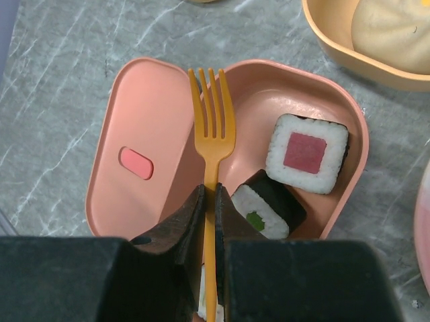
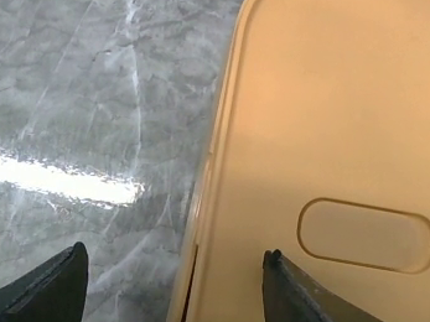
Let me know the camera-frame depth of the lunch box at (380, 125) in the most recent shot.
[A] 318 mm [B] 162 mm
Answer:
[B] 162 mm
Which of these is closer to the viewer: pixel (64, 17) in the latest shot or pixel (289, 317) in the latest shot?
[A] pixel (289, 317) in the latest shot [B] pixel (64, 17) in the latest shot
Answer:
[A] pixel (289, 317) in the latest shot
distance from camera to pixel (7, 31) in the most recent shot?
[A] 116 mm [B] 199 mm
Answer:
[B] 199 mm
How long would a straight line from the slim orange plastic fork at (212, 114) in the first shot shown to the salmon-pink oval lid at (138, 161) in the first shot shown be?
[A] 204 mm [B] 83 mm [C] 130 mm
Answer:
[C] 130 mm
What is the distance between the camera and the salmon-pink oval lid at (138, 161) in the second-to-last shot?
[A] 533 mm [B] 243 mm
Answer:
[B] 243 mm
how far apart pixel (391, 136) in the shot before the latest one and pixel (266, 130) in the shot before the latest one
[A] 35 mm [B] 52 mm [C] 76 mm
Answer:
[C] 76 mm
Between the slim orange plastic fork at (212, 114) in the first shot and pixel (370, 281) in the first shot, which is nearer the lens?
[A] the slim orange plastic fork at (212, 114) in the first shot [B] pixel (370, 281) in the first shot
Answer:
[B] pixel (370, 281) in the first shot
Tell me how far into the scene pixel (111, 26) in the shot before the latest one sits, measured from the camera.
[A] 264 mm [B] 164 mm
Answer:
[A] 264 mm
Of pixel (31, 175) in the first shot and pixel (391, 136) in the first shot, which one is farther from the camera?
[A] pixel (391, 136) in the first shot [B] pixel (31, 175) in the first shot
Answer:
[B] pixel (31, 175) in the first shot
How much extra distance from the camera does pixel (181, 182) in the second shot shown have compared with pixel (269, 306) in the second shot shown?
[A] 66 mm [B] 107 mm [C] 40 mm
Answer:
[A] 66 mm
